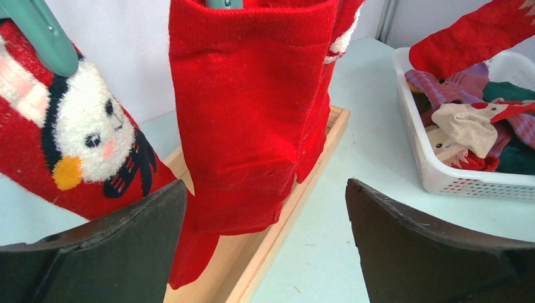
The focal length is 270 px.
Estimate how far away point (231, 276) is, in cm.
37.6
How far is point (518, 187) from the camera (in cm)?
38.8
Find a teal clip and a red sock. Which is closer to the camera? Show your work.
Teal clip: pixel (30, 14), depth ≈ 8.3 cm
Red sock: pixel (496, 26), depth ≈ 39.5 cm
Comparison: 8.3 < 39.5
Closer: teal clip
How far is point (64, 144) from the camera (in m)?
0.09
